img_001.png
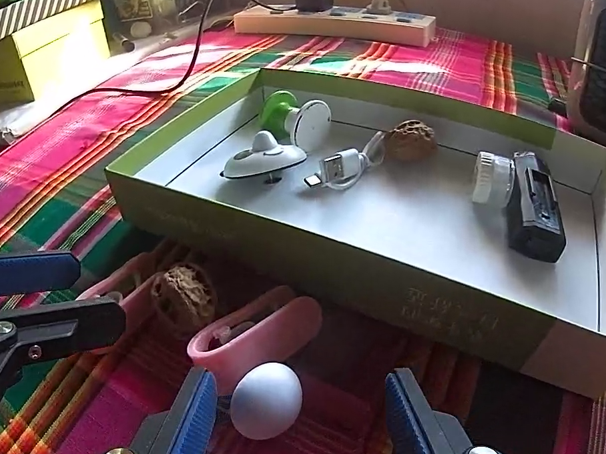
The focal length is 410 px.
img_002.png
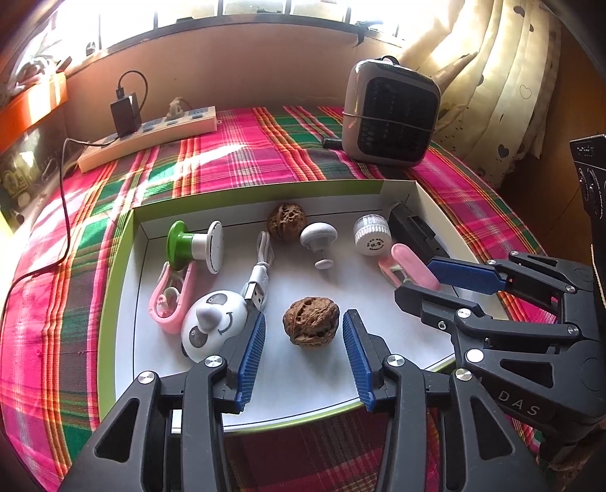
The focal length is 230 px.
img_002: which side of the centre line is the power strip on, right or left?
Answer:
left
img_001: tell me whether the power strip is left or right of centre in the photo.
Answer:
right
